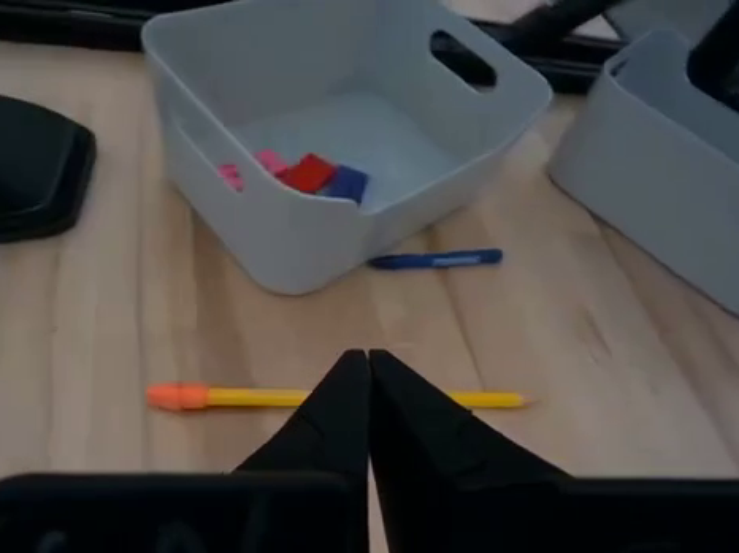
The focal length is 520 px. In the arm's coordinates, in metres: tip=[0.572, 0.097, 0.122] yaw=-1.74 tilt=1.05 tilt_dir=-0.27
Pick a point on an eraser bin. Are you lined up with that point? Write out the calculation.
Eraser bin: at (341, 144)
Spot straight below the gripper: (303, 534)
Gap right in the picture ≈ 0.017 m
Gap up in the picture ≈ 0.240 m
Picture right, in the arm's axes = (cos(yaw), sin(yaw)) = (cos(-1.74), sin(-1.74)) = (-0.168, -0.986)
Picture up, in the arm's axes = (-sin(yaw), cos(yaw)) = (0.986, -0.168)
Move = gap right × picture right + gap up × picture up = 0.017 × (-0.168, -0.986) + 0.240 × (0.986, -0.168) = (0.234, -0.057) m
New position = tip + move = (0.572, 0.097) + (0.234, -0.057) = (0.806, 0.040) m
Length of the move = √(0.234² + (-0.057)²) = 0.241 m
Lined up (within 0.02 m)? 0.241 ≥ 0.02, so no
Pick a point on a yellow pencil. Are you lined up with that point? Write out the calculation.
Yellow pencil: at (262, 398)
Spot straight below the gripper: (303, 534)
Gap right in the picture ≈ -0.020 m
Gap up in the picture ≈ 0.053 m
Picture right, in the arm's axes = (cos(yaw), sin(yaw)) = (cos(-1.74), sin(-1.74)) = (-0.168, -0.986)
Picture up, in the arm's axes = (-sin(yaw), cos(yaw)) = (0.986, -0.168)
Move = gap right × picture right + gap up × picture up = -0.020 × (-0.168, -0.986) + 0.053 × (0.986, -0.168) = (0.056, 0.011) m
New position = tip + move = (0.572, 0.097) + (0.056, 0.011) = (0.628, 0.108) m
Length of the move = √(0.056² + 0.011²) = 0.057 m
Lined up (within 0.02 m)? 0.057 ≥ 0.02, so no
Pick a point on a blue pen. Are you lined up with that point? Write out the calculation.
Blue pen: at (436, 257)
Spot straight below the gripper: (303, 534)
Gap right in the picture ≈ 0.073 m
Gap up in the picture ≈ 0.153 m
Picture right, in the arm's axes = (cos(yaw), sin(yaw)) = (cos(-1.74), sin(-1.74)) = (-0.168, -0.986)
Picture up, in the arm's axes = (-sin(yaw), cos(yaw)) = (0.986, -0.168)
Move = gap right × picture right + gap up × picture up = 0.073 × (-0.168, -0.986) + 0.153 × (0.986, -0.168) = (0.139, -0.098) m
New position = tip + move = (0.572, 0.097) + (0.139, -0.098) = (0.711, -0.001) m
Length of the move = √(0.139² + (-0.098)²) = 0.170 m
Lined up (within 0.02 m)? 0.170 ≥ 0.02, so no
